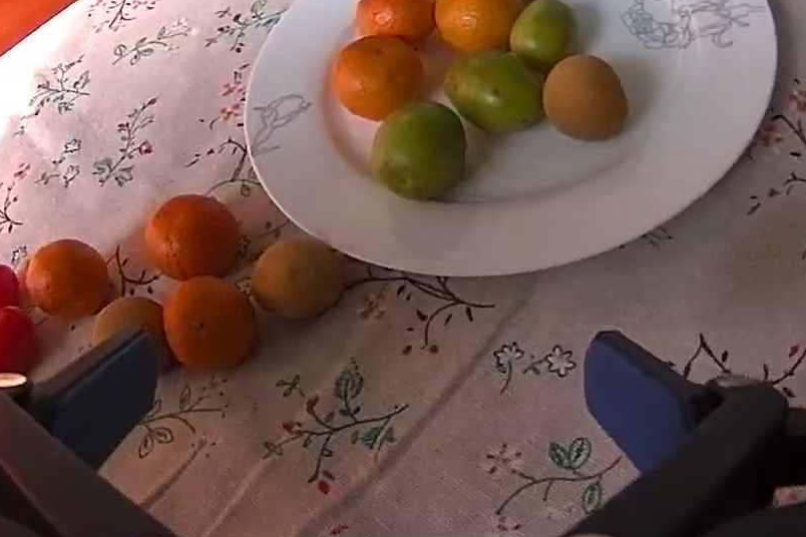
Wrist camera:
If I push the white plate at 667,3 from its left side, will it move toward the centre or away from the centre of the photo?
away from the centre
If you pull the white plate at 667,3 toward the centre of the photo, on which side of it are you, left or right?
left
